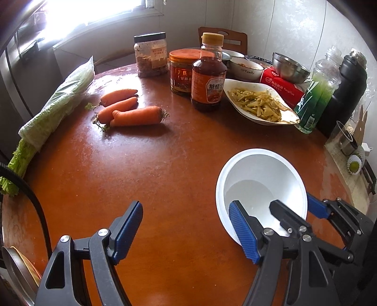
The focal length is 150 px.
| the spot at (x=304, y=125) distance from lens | 24.0 cm |
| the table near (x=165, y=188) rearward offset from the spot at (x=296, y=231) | 9.6 cm |
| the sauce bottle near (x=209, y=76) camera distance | 20.3 cm |
